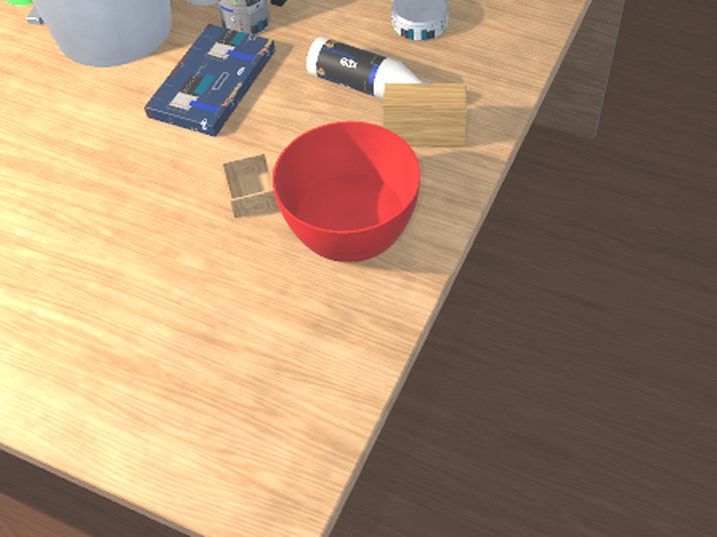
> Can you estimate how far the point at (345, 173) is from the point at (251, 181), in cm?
12.6 cm
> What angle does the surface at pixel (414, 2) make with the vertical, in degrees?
90°
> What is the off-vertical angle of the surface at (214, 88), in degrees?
90°
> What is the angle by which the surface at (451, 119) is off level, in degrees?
90°
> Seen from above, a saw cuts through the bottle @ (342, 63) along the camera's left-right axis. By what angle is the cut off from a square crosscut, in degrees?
57°
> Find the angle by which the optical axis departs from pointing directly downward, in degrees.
36°
